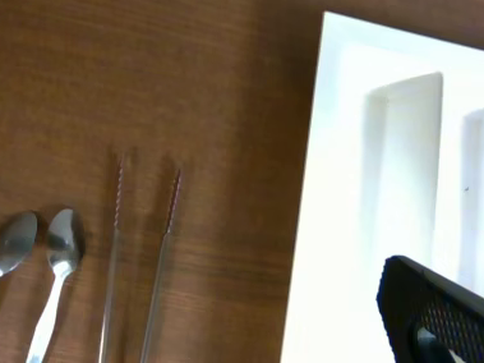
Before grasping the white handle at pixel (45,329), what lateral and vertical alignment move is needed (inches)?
3.6 left, 6.2 down
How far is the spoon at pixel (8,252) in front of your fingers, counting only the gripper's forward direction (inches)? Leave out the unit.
5.2
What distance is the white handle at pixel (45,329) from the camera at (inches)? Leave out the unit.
10.5
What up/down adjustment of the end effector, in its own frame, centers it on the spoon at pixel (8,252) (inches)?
4.4 down
